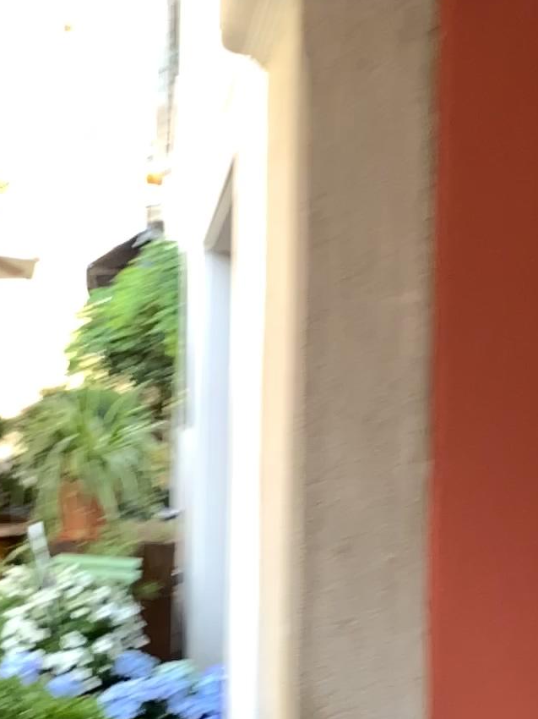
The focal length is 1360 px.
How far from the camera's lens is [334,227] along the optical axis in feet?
5.85

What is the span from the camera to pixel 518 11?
1.81 m

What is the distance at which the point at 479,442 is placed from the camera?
1.79m

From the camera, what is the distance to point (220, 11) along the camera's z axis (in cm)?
215

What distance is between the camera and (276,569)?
5.80ft

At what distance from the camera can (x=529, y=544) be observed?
1.79 metres

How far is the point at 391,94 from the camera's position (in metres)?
1.80

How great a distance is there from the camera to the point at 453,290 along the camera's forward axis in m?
1.80

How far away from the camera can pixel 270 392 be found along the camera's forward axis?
70.6 inches
